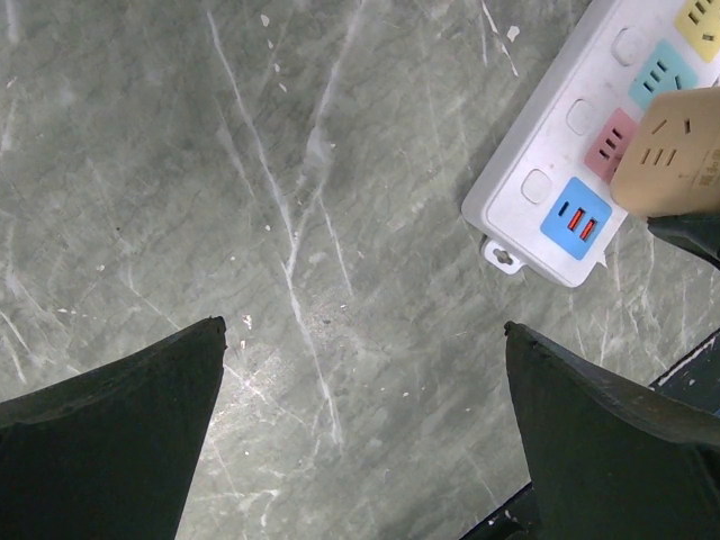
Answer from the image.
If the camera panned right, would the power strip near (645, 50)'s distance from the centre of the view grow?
No
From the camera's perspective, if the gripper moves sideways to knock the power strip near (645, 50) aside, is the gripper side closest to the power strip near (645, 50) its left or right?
Right
